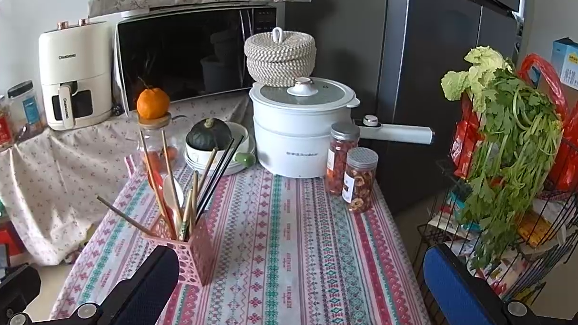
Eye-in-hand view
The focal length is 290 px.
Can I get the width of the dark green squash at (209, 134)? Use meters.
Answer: 0.101 meters or so.
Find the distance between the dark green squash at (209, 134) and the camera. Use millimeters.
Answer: 626 millimeters from the camera.
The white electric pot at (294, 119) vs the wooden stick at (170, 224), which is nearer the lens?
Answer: The wooden stick is nearer the lens.
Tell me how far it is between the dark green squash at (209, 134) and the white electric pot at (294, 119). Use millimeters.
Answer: Around 200 millimeters, point to point.
